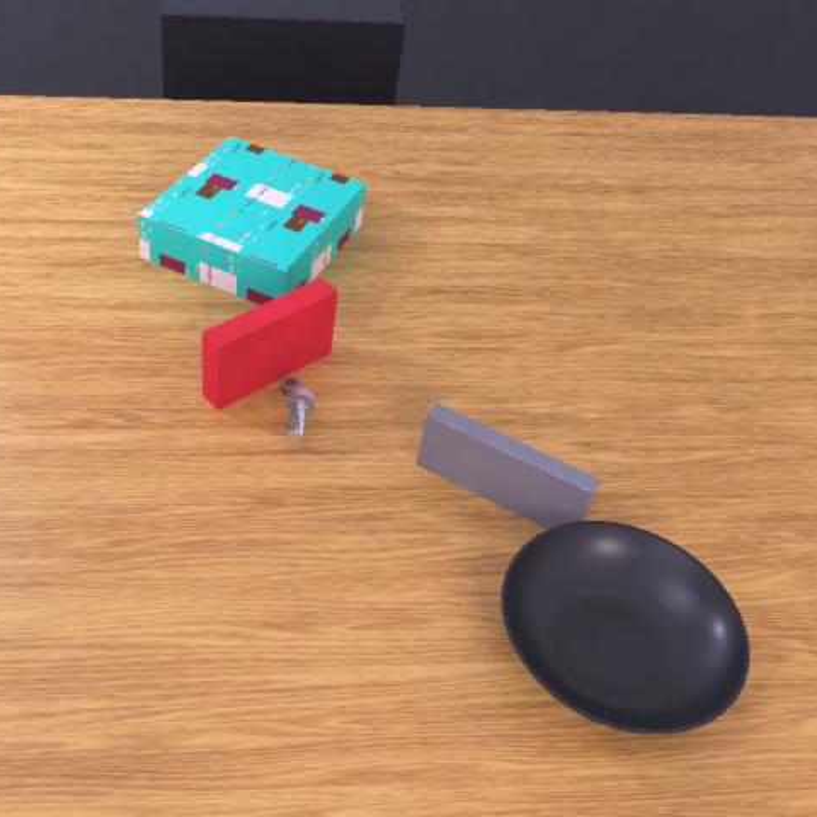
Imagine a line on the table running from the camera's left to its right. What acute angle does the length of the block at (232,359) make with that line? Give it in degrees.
43
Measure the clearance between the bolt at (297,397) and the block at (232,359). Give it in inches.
1.1
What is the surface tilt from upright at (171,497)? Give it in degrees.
90
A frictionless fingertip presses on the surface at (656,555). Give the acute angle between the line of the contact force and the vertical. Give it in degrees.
52
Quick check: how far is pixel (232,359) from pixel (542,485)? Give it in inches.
10.0
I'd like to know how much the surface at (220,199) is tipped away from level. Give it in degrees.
0
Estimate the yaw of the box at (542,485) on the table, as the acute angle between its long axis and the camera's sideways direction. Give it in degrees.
28
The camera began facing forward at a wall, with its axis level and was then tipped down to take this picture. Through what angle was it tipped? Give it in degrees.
45
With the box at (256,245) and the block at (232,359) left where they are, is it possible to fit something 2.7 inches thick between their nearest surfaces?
no
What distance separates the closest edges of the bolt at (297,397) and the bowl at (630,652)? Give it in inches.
7.6
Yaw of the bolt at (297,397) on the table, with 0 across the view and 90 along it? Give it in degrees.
87
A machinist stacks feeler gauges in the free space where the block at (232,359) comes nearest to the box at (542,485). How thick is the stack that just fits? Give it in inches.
5.2
